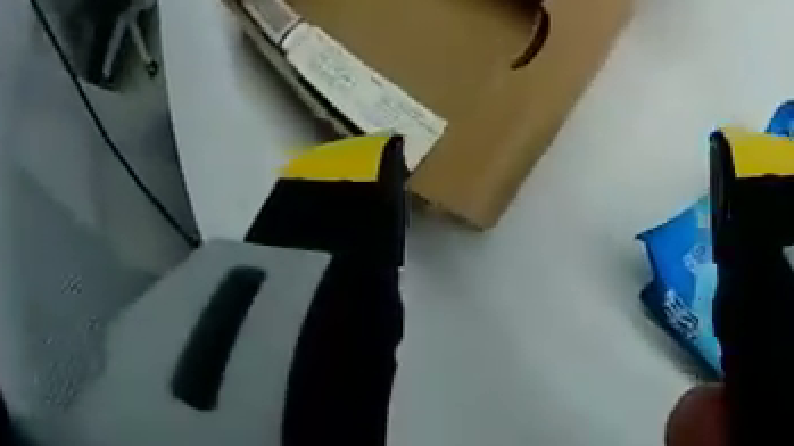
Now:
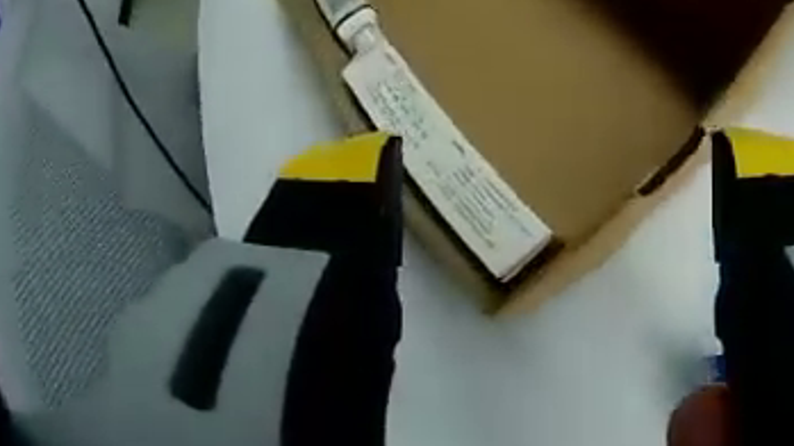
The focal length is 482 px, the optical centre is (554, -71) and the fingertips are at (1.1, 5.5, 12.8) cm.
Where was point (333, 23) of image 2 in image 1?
[277, 41]
